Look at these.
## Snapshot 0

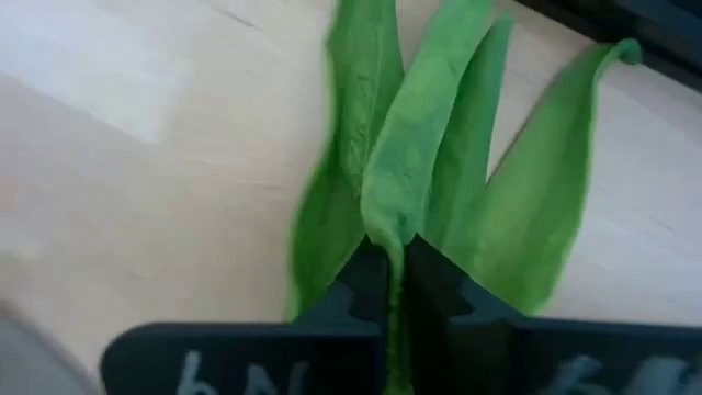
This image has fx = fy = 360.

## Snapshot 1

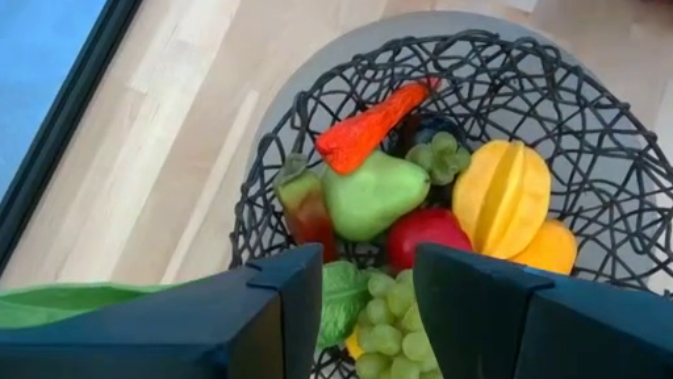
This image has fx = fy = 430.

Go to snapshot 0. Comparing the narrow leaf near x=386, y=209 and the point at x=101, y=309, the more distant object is the point at x=101, y=309.
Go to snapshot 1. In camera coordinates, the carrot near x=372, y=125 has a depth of 32.6 cm.
